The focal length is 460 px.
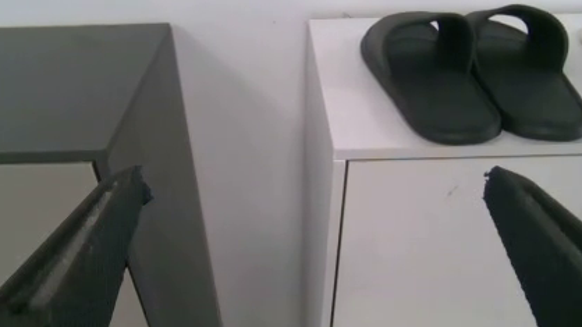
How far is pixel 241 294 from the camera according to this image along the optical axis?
718 millimetres

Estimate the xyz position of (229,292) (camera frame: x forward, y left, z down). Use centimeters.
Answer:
(71.8, 10.1, 20.9)

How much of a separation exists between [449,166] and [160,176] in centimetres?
25.0

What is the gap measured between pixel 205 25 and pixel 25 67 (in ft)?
0.568

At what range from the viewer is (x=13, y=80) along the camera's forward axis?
1.145 feet

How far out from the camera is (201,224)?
0.602 m

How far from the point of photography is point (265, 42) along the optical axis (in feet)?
1.579

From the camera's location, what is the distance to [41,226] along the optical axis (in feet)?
0.974

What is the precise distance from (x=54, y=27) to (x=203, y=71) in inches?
5.91

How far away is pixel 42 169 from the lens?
269 millimetres

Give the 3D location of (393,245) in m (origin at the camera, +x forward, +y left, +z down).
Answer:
(0.328, -0.074, 0.060)

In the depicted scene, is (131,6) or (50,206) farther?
(131,6)

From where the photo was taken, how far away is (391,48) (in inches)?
14.44

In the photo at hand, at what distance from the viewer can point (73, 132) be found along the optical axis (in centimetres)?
28.4

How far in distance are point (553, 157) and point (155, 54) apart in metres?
0.312

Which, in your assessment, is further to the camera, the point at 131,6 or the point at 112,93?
the point at 131,6

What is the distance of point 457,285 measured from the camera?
36.5 cm

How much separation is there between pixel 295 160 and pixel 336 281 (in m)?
0.239

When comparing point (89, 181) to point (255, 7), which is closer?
point (89, 181)

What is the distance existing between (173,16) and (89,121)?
0.203 meters

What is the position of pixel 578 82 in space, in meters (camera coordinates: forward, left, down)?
(0.349, -0.216, -0.060)
